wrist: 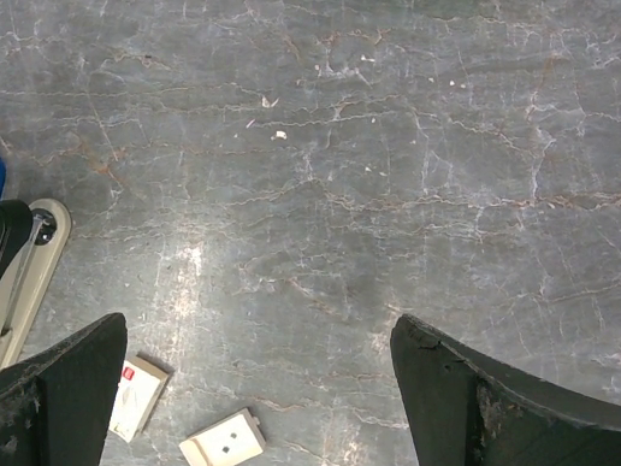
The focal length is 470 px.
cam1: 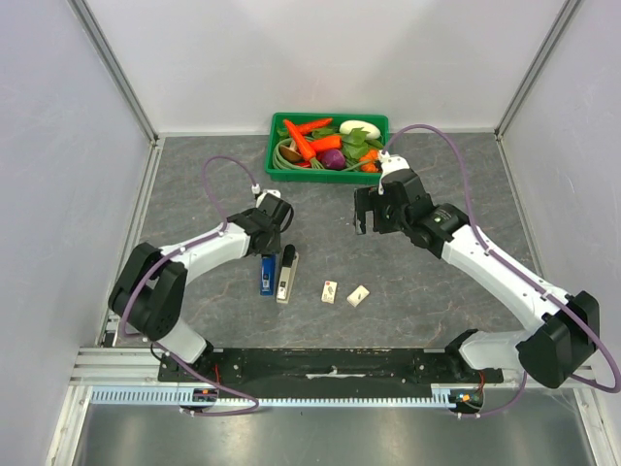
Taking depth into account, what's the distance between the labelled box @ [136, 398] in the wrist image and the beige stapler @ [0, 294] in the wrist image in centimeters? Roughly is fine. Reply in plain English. Estimated: 12 cm.
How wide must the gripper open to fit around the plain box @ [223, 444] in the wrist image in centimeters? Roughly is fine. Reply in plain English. Looks like 3 cm.
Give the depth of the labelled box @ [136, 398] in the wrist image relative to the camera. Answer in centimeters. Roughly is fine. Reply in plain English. About 33 cm from the camera.
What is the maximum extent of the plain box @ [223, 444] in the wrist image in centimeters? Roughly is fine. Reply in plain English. Probably 6 cm.
